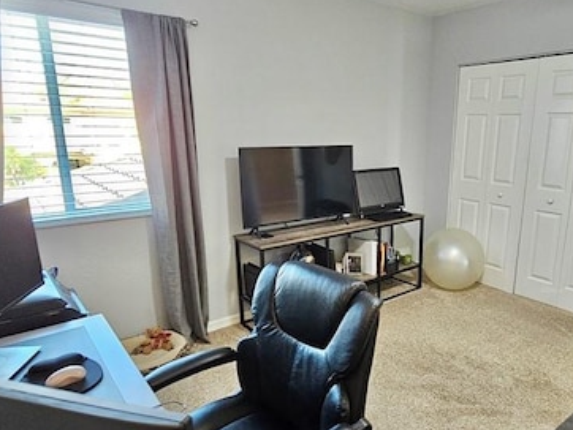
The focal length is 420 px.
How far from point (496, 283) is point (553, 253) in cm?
61

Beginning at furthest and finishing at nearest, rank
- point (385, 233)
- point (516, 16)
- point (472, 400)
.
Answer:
point (385, 233) > point (516, 16) > point (472, 400)

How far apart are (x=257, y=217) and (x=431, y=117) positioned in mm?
2169

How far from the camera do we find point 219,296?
315 centimetres

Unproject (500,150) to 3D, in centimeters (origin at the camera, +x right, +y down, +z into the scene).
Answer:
(189, -56, 342)

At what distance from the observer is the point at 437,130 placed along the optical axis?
13.0 ft

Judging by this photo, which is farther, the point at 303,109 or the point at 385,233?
the point at 385,233

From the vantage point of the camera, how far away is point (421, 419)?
2.05 m

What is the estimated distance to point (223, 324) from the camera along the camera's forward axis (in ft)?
10.4

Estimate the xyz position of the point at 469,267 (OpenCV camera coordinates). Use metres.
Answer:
(1.62, 0.47, 3.44)

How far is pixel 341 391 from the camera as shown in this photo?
1.21m

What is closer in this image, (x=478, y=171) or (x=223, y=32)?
(x=223, y=32)

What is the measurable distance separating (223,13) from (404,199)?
2317 millimetres

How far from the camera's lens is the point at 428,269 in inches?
146

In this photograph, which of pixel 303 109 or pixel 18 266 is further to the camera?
pixel 303 109

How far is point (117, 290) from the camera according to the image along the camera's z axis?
2778 mm

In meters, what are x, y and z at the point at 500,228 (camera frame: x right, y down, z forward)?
(1.95, 0.12, 3.51)

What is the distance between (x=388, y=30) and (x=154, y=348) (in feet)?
10.2

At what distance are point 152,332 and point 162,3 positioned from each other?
200cm

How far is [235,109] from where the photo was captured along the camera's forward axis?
2999 mm

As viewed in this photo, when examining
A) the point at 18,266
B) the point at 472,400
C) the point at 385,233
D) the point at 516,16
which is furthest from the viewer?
the point at 385,233

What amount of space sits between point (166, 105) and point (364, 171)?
174 cm

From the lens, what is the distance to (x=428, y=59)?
3.90m
